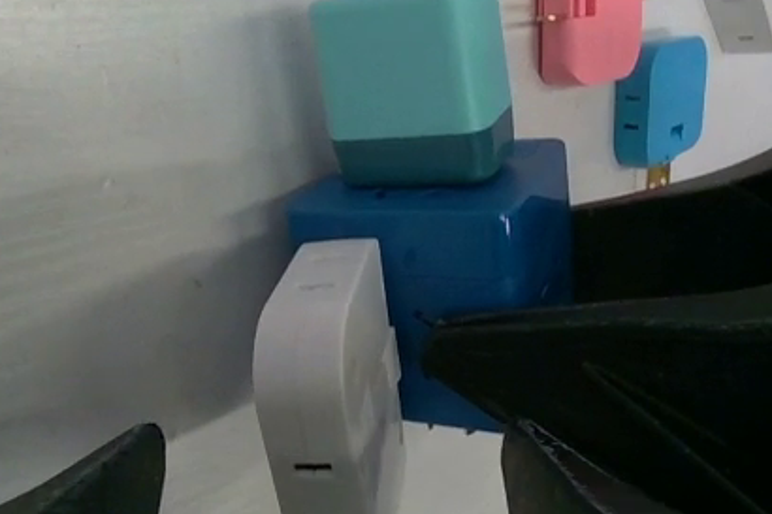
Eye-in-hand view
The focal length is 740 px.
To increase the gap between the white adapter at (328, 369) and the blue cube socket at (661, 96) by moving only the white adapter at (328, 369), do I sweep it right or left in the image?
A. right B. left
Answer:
B.
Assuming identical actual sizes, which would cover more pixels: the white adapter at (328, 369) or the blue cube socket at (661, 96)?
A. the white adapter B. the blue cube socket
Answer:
A.
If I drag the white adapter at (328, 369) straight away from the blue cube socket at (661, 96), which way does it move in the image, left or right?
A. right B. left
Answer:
B.
